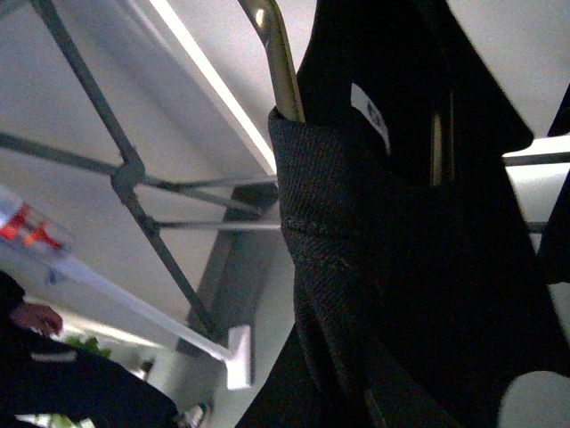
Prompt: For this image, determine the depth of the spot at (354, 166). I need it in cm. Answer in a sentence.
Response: The range from the camera to the spot at (354, 166) is 7.1 centimeters.

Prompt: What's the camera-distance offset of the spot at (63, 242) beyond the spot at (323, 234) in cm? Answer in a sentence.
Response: The depth offset of the spot at (63, 242) relative to the spot at (323, 234) is 79.2 centimeters.

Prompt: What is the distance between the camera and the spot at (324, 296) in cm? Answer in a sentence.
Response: Relative to the camera, the spot at (324, 296) sits at a depth of 6.8 centimeters.

